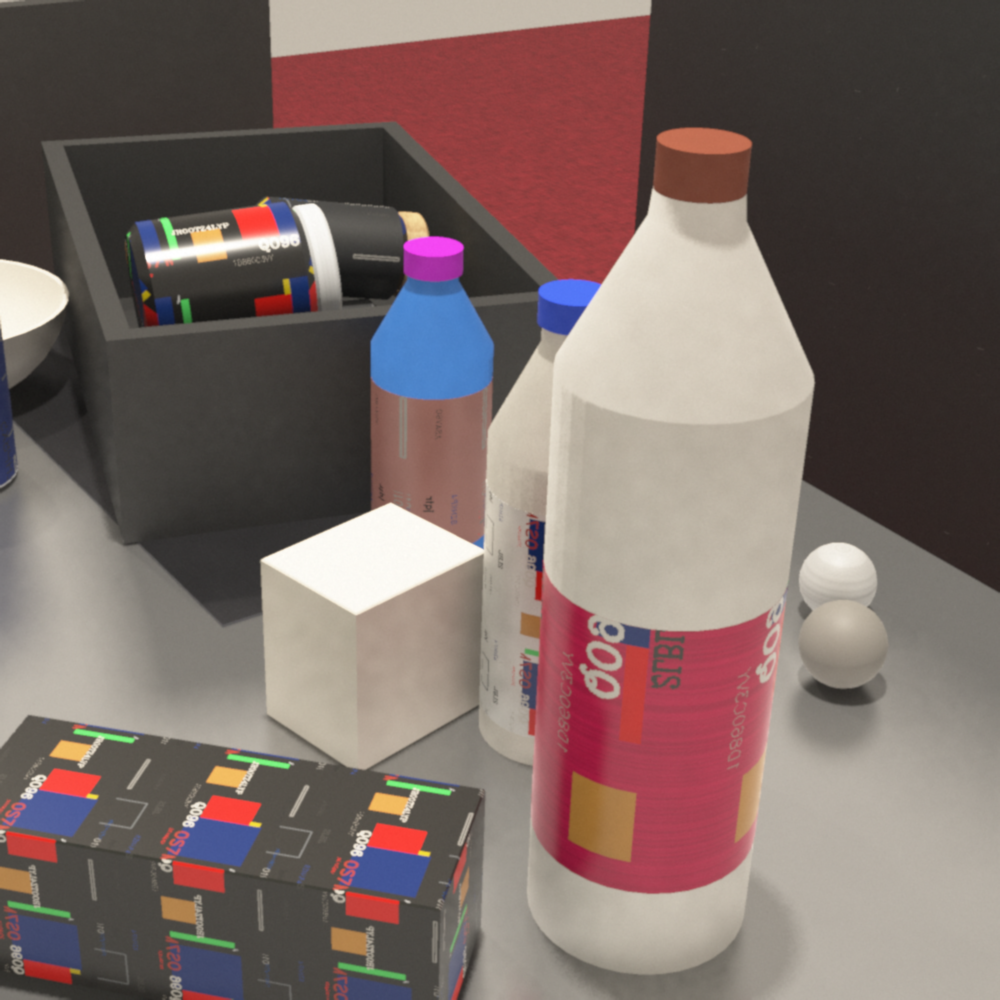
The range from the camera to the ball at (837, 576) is 83.8 centimeters.
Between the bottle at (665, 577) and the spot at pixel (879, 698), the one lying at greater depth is the spot at pixel (879, 698).
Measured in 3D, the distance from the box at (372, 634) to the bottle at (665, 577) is 19.5 centimeters.
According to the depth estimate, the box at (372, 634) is 70.5 centimeters from the camera.
